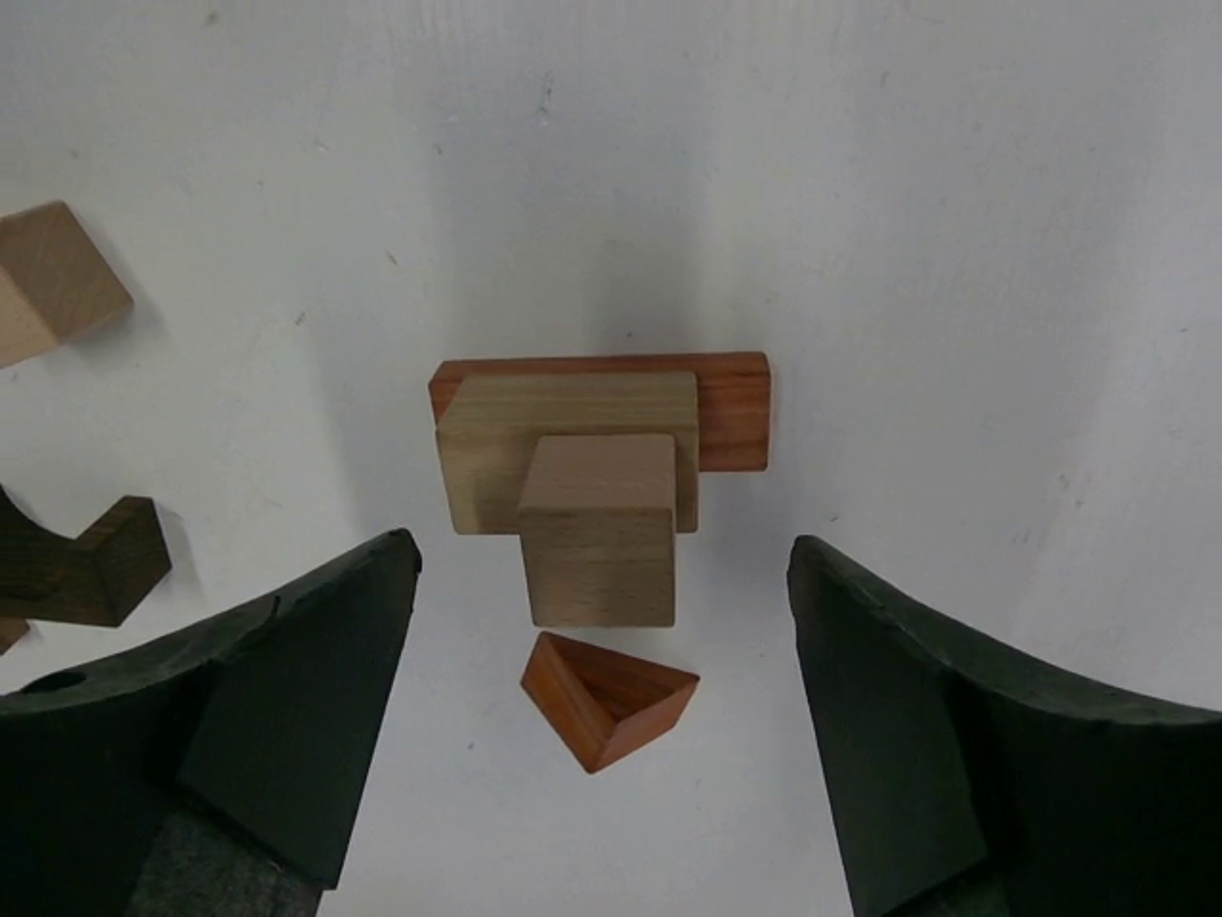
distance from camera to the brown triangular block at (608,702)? Approximately 9.6 in.
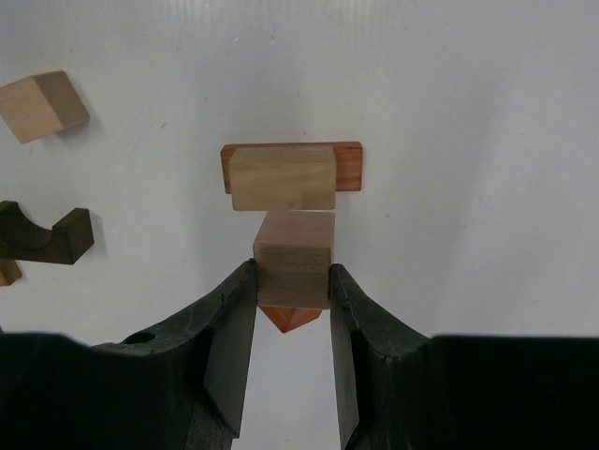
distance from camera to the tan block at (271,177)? Approximately 8.0 in.
